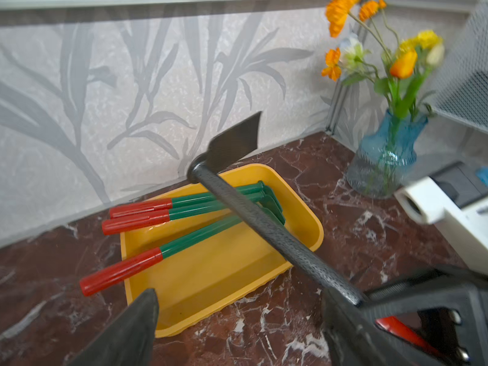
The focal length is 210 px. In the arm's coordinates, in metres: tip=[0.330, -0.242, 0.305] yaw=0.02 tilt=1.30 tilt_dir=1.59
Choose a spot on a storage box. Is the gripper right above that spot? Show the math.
Storage box: at (233, 269)
Going straight down, the gripper lands: below the picture
Error right in the picture ≈ -0.004 m
Error up in the picture ≈ 0.156 m
Picture right, in the arm's axes = (cos(yaw), sin(yaw)) = (cos(0.02), sin(0.02)) = (1.000, 0.020)
Picture up, in the arm's axes = (-sin(yaw), cos(yaw)) = (-0.020, 1.000)
Move = error right * picture right + error up * picture up = -0.004 * (1.000, 0.020) + 0.156 * (-0.020, 1.000) = (-0.007, 0.156) m
Target = tip + move = (0.330, -0.242) + (-0.007, 0.156) = (0.323, -0.086) m
Length of the move = sqrt((-0.007)^2 + 0.156^2) = 0.156 m
Lined up (within 0.02 m)? 0.156 >= 0.02, so no
